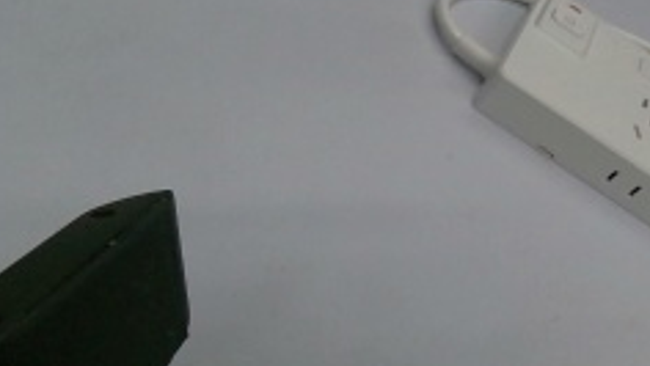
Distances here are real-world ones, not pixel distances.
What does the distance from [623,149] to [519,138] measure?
47 mm

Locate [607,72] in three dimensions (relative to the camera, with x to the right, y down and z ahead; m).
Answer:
(0.136, -0.054, 0.273)

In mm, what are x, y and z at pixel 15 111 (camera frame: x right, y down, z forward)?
(-99, -23, 212)

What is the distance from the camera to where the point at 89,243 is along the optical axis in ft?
0.260

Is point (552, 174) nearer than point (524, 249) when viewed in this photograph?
No

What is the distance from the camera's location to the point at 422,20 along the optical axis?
293 millimetres

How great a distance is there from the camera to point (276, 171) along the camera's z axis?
0.224 m

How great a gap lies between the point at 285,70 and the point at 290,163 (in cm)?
4.6

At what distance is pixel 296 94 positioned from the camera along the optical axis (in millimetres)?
246

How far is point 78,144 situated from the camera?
8.32 inches

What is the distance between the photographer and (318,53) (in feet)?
0.857

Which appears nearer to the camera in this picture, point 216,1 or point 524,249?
point 524,249

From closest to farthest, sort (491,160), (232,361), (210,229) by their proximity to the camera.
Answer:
(232,361), (210,229), (491,160)

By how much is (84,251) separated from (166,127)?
0.151 metres

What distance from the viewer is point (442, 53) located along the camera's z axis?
28.4cm

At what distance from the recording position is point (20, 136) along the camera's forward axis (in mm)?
208

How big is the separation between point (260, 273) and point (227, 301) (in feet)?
0.046

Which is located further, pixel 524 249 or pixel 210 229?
pixel 524 249

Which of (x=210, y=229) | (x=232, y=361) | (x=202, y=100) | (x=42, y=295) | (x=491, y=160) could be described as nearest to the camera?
(x=42, y=295)

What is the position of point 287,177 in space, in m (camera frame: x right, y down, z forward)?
(-0.013, -0.002, 0.224)

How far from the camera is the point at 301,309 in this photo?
19.8cm

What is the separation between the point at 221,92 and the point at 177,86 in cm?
1.6

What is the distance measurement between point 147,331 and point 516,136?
0.218 meters
